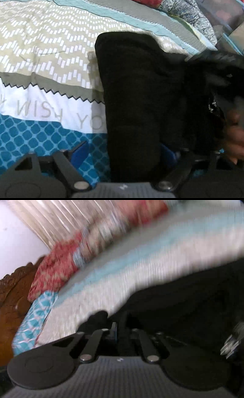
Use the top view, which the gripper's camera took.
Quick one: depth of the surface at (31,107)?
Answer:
0.136 meters
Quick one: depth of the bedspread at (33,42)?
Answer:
0.187 meters
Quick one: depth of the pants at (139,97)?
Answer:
0.141 meters
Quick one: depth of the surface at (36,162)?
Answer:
0.073 meters
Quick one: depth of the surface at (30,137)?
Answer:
0.119 meters
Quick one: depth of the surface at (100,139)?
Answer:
0.157 meters
